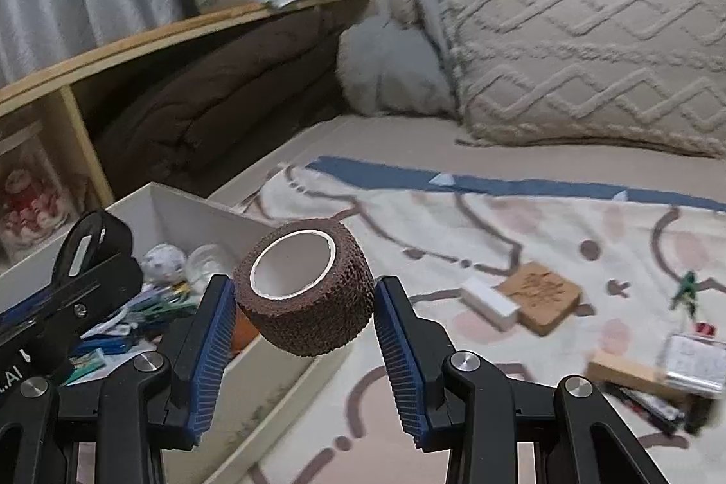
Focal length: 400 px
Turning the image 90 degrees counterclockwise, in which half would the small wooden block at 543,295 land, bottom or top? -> Top
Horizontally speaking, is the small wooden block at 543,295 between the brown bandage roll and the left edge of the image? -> No
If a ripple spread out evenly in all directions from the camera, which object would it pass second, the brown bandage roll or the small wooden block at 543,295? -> The small wooden block
